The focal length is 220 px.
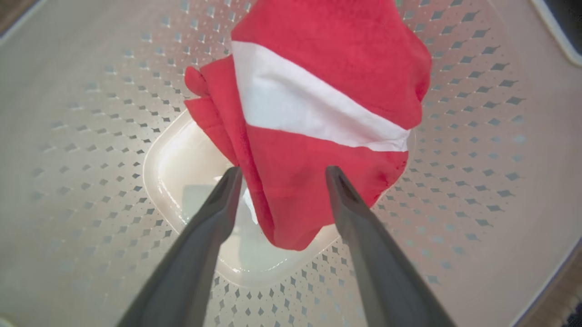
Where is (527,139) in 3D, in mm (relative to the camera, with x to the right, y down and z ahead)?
(152, -11, 136)

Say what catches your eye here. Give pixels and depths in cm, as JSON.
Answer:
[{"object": "basket", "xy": [477, 149], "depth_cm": 16.5}]

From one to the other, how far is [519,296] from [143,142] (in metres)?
0.265

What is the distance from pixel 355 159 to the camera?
0.473 feet

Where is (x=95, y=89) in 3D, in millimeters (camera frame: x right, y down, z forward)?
(-109, -37, 118)

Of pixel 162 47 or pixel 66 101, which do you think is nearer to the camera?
pixel 66 101

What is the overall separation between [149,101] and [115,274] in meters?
0.116

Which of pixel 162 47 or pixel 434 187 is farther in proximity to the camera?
pixel 434 187

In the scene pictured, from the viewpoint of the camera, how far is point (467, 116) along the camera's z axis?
171mm

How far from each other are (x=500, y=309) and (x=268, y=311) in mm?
152

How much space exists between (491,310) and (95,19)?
0.229 meters

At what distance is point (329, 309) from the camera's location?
16.2cm

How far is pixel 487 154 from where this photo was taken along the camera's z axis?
0.157 m

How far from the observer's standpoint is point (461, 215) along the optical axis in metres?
0.148

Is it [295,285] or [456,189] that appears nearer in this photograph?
[456,189]

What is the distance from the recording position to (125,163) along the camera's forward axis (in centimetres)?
17.3

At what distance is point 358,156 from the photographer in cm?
14.5

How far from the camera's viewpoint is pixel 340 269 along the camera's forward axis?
18.6 cm
